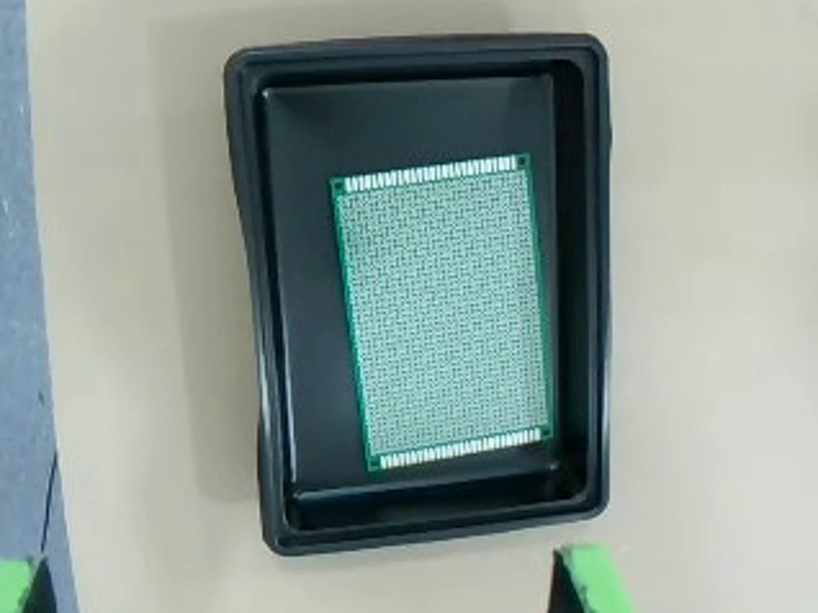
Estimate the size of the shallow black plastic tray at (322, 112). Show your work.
Actual size ~ 18.8 cm
Edge pixels: (412, 39), (455, 535)
Apparent size = sqrt((455 - 412)**2 + (535 - 39)**2) = 498 px
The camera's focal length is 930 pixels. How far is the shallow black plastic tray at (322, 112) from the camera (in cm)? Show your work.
Distance from the camera = focal length * actual size / apparent size = 930 * 18.8 / 498 = 35.1 cm
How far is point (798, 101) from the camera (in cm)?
36.6
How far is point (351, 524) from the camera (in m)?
0.353
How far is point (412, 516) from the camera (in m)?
0.355
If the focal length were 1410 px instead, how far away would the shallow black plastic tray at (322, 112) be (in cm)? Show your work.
Distance from the camera = focal length * actual size / apparent size = 1410 * 18.8 / 498 = 53.2 cm
